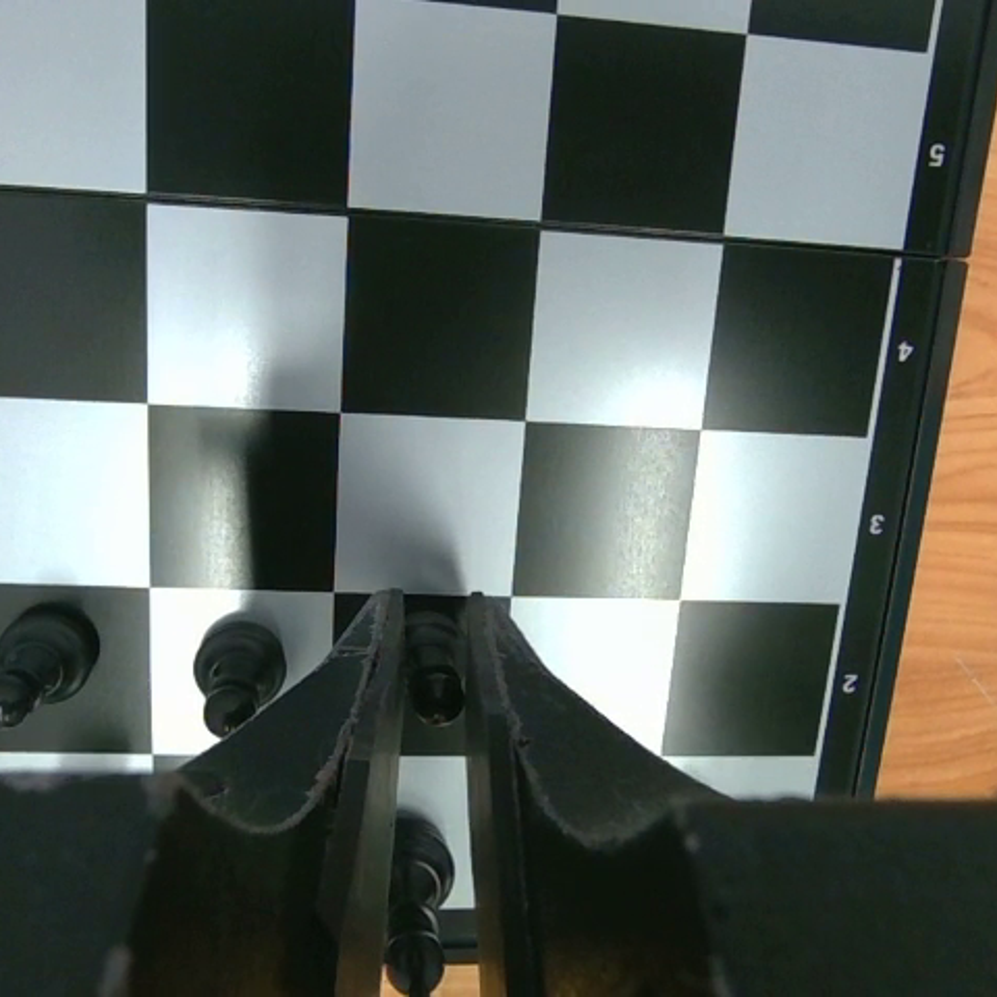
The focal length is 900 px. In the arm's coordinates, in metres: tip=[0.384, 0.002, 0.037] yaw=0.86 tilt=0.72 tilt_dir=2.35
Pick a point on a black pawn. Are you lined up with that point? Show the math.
Black pawn: at (48, 644)
Where the gripper would land, going straight down: (429, 595)
Error right in the picture: about -0.064 m
Error up in the picture: about -0.007 m
Picture right, in the arm's axes = (cos(yaw), sin(yaw)) = (cos(0.86), sin(0.86)) = (0.652, 0.758)
Picture up, in the arm's axes = (-sin(yaw), cos(yaw)) = (-0.758, 0.652)
Move = error right * picture right + error up * picture up = -0.064 * (0.652, 0.758) + (-0.007) * (-0.758, 0.652) = (-0.036, -0.053) m
Target = tip + move = (0.384, 0.002) + (-0.036, -0.053) = (0.348, -0.051) m
Distance to move = sqrt((-0.036)^2 + (-0.053)^2) = 0.064 m
Lined up (within 0.02 m)? 0.064 >= 0.02, so no
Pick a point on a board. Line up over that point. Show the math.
Board: at (171, 312)
Where the gripper would land, going straight down: (429, 595)
Error right in the picture: about -0.043 m
Error up in the picture: about 0.048 m
Picture right, in the arm's axes = (cos(yaw), sin(yaw)) = (cos(0.86), sin(0.86)) = (0.652, 0.758)
Picture up, in the arm's axes = (-sin(yaw), cos(yaw)) = (-0.758, 0.652)
Move = error right * picture right + error up * picture up = -0.043 * (0.652, 0.758) + 0.048 * (-0.758, 0.652) = (-0.064, -0.001) m
Target = tip + move = (0.384, 0.002) + (-0.064, -0.001) = (0.320, 0.001) m
Distance to move = sqrt((-0.064)^2 + (-0.001)^2) = 0.064 m
Lined up before moving (within 0.02 m)? 0.064 >= 0.02, so no
